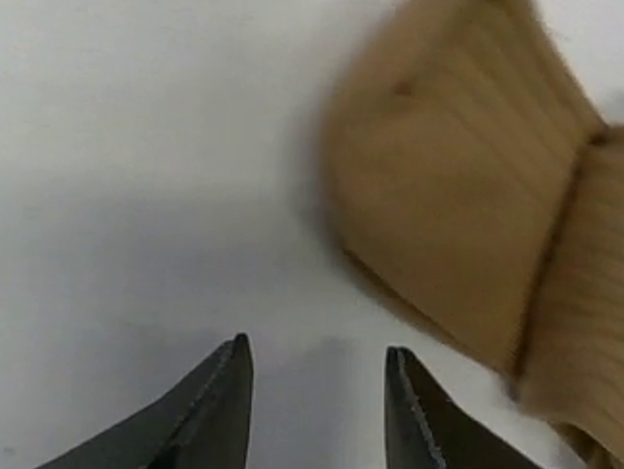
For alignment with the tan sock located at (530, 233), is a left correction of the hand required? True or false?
false
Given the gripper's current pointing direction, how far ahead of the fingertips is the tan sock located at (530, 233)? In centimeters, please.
5.6 cm
